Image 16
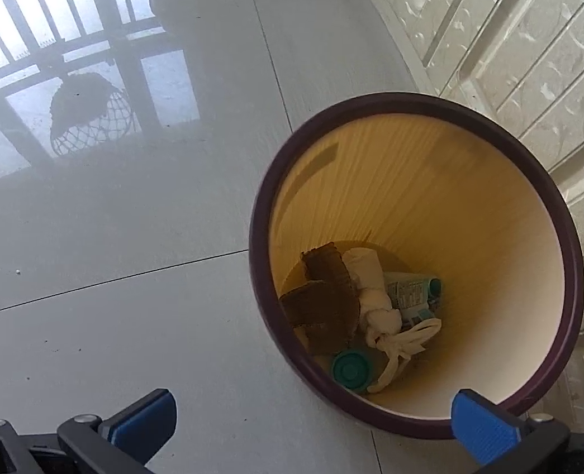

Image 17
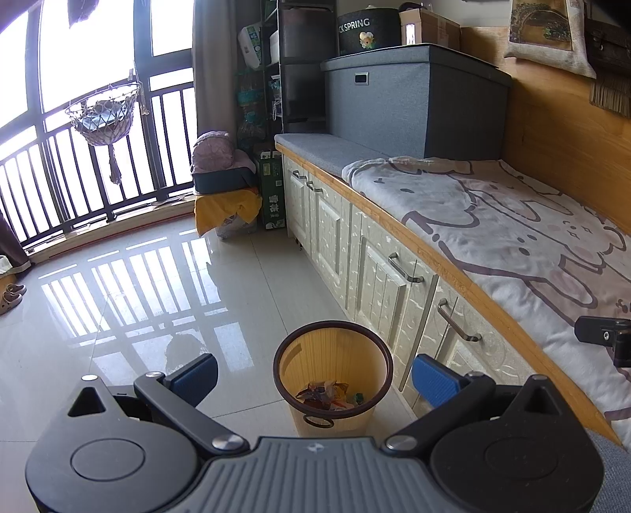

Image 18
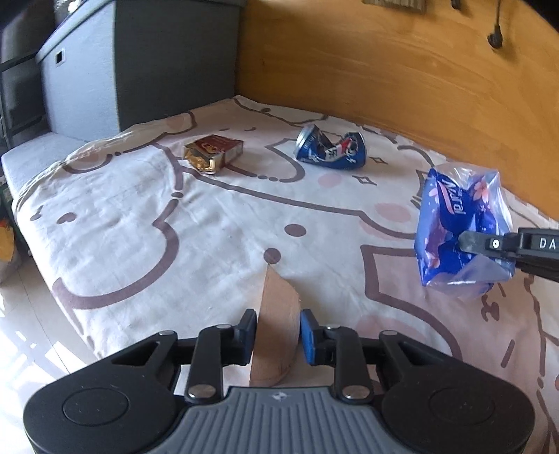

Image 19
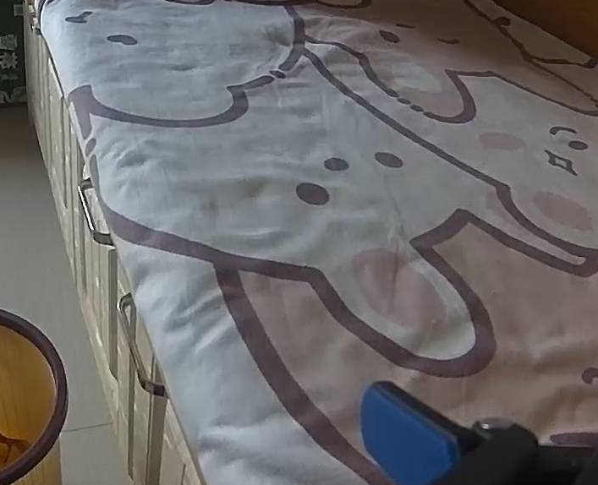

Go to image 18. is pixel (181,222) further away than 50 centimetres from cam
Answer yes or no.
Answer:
no
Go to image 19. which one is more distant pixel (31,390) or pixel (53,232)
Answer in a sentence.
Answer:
Of pixel (31,390) and pixel (53,232), the more remote from the camera is pixel (53,232).
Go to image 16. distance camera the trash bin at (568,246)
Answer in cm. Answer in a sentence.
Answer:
The distance from the camera to the trash bin at (568,246) is 27.4 centimetres.
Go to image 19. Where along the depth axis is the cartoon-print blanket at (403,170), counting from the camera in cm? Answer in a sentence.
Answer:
The range from the camera to the cartoon-print blanket at (403,170) is 43.3 centimetres.
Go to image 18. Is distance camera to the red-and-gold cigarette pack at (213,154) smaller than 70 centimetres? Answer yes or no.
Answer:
yes
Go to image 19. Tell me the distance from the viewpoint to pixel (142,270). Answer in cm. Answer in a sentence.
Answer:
Pixel (142,270) lies at roughly 31.9 centimetres from the camera.
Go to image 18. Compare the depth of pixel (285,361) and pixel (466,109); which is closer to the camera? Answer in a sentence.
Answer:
Between pixel (285,361) and pixel (466,109), the lens is nearest to pixel (285,361).
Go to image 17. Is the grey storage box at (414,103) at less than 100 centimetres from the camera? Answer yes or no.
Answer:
yes
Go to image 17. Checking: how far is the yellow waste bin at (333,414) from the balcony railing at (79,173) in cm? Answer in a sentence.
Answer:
The direct distance between the yellow waste bin at (333,414) and the balcony railing at (79,173) works out to 221.3 centimetres.
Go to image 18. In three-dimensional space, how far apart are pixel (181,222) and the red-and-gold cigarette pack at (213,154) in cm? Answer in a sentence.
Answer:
The distance of pixel (181,222) from the red-and-gold cigarette pack at (213,154) is about 13.3 centimetres.
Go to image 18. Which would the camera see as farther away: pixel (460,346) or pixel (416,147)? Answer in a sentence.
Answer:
From the camera's viewpoint, the farther of pixel (460,346) and pixel (416,147) is pixel (416,147).
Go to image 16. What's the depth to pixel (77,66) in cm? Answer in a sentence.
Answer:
Along the camera's viewing axis, pixel (77,66) is 63.0 centimetres out.
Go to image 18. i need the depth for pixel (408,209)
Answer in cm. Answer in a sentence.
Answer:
Relative to the camera, pixel (408,209) sits at a depth of 30.3 centimetres.
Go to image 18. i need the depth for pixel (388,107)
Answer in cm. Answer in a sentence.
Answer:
Looking through the camera, pixel (388,107) is about 46.9 centimetres away.
